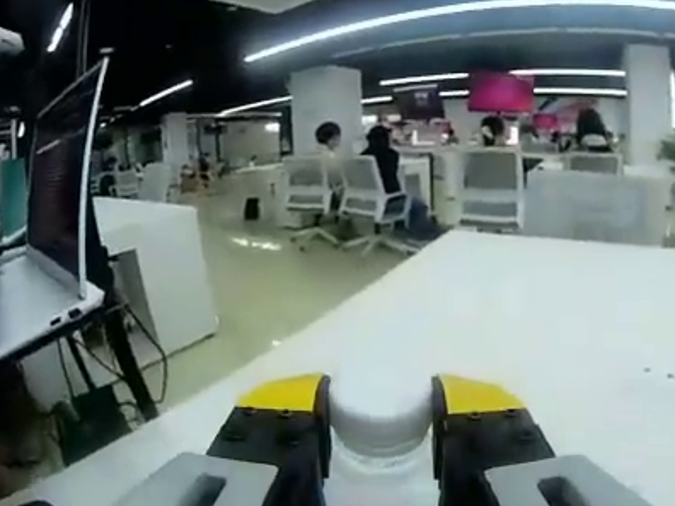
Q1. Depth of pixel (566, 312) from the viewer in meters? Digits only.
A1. 0.49

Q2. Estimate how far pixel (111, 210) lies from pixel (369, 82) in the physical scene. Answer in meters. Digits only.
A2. 4.36

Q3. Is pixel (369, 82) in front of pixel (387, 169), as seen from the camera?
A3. no

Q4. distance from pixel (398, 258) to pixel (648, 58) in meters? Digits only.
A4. 4.98

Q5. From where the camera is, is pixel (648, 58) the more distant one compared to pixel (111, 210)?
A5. yes

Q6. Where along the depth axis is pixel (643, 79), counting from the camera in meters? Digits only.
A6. 3.47

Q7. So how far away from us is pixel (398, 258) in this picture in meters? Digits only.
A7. 3.17

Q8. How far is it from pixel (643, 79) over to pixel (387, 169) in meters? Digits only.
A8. 4.48

